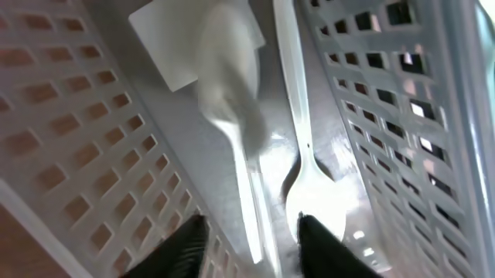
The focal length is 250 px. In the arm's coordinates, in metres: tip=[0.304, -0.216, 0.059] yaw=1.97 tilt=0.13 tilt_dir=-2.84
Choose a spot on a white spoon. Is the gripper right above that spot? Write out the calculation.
White spoon: pixel (315, 199)
Spot straight below the gripper: (246, 157)
Gap right in the picture ≈ 0.046 m
Gap up in the picture ≈ -0.029 m
Picture right, in the arm's axes = (cos(yaw), sin(yaw)) = (cos(1.97), sin(1.97)) = (-0.389, 0.921)
Picture up, in the arm's axes = (-sin(yaw), cos(yaw)) = (-0.921, -0.389)
Move = gap right × picture right + gap up × picture up = 0.046 × (-0.389, 0.921) + (-0.029) × (-0.921, -0.389) = (0.009, 0.054) m
New position = tip + move = (0.304, -0.216) + (0.009, 0.054) = (0.313, -0.162) m
Length of the move = √(0.009² + 0.054²) = 0.055 m
Lined up (within 0.02 m)? 0.055 ≥ 0.02, so no
